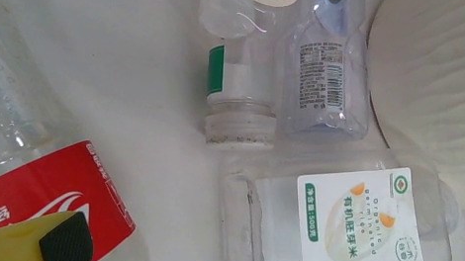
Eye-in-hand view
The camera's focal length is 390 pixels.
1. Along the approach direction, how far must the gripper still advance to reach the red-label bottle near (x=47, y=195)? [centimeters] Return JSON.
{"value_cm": 4.0}
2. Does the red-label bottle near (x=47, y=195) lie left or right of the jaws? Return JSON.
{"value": "left"}
